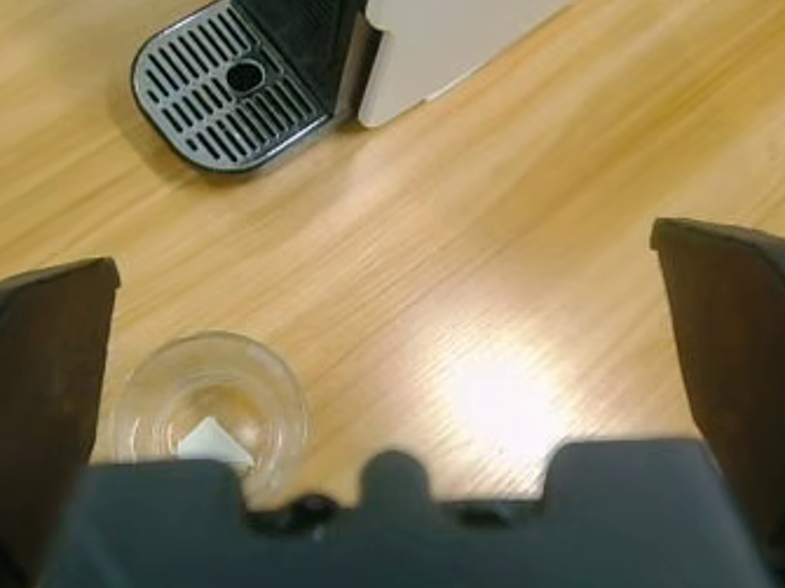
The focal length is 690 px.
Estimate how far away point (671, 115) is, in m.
0.428
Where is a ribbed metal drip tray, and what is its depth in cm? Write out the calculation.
Pixel: (214, 85)
Edges: (165, 31), (276, 156)
Size in pixels = √((276 − 165)² + (156 − 31)²) = 167 px
Physical size ≈ 8.2 cm
Distance from the camera = focal length × physical size ÷ size in pixels = 690 × 8.2 ÷ 167 = 33.9 cm
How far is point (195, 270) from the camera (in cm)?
35.0
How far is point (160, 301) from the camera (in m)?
0.344
